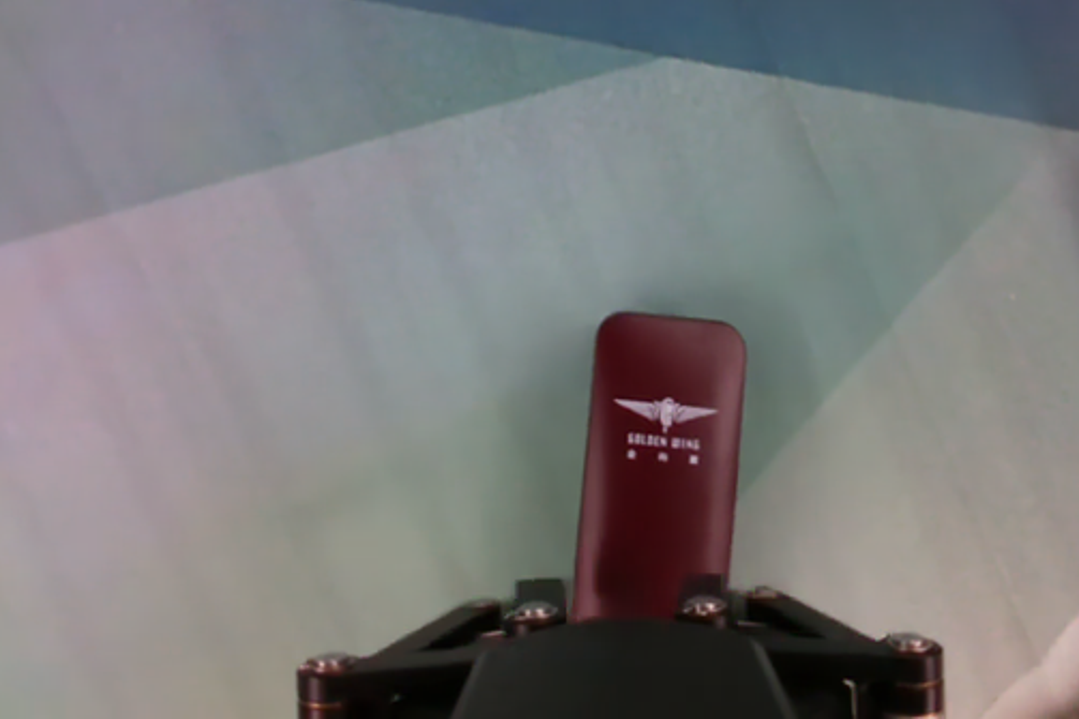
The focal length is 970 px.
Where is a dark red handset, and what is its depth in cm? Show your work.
Location: (657, 503)
Edge pixels: (587, 464), (736, 478)
Span in pixels = √((736 − 587)² + (478 − 464)²) = 150 px
True span ≈ 4.7 cm
Depth = focal length × true span / span in pixels = 970 × 4.7 / 150 = 30.4 cm
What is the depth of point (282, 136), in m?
0.32
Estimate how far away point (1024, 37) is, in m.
0.33
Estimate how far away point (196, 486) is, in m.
0.32
